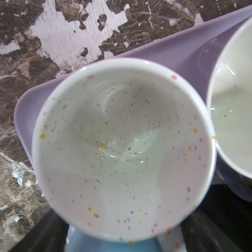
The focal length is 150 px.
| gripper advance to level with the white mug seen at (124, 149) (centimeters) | 6 |
